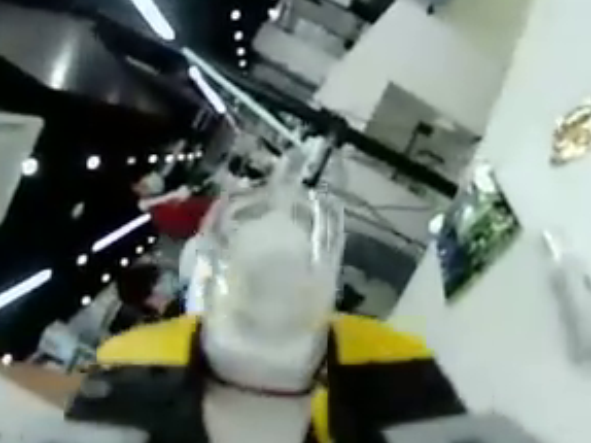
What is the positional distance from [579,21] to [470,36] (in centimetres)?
289.9

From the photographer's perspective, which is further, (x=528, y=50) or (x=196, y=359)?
(x=528, y=50)

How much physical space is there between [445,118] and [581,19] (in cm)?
167.1

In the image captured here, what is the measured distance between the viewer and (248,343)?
101mm

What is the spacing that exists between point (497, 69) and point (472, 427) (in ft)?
7.329

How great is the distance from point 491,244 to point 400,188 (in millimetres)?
1571

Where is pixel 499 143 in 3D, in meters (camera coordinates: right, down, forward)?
(0.257, -0.087, 0.493)

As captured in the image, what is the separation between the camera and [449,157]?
212.1 cm

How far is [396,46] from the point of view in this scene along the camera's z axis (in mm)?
1864

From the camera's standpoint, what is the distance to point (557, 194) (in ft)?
1.143

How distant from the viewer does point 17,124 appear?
2404mm

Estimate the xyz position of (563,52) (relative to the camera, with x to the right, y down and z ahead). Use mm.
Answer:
(321, -178, 407)

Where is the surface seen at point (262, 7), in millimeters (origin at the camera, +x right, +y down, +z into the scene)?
(-408, -2760, 5080)

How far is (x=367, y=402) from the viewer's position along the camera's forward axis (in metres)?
0.081

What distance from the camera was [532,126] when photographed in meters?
0.432

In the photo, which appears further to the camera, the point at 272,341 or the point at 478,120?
the point at 478,120

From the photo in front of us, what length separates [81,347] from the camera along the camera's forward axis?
514.3 centimetres

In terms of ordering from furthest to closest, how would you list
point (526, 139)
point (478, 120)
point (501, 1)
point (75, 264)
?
point (75, 264), point (501, 1), point (478, 120), point (526, 139)

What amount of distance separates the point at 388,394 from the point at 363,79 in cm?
195.2

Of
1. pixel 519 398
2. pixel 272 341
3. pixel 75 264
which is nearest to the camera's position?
pixel 272 341

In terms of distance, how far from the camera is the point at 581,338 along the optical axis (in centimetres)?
24.7

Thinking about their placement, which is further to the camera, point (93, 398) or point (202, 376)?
point (202, 376)
